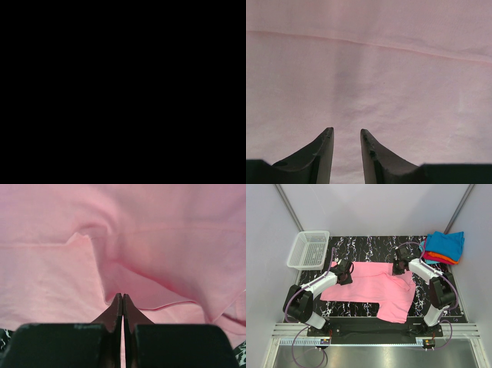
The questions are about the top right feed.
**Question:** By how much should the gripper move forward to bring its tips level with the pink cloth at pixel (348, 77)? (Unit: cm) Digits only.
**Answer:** 6

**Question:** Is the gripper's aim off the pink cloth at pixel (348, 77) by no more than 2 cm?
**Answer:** yes

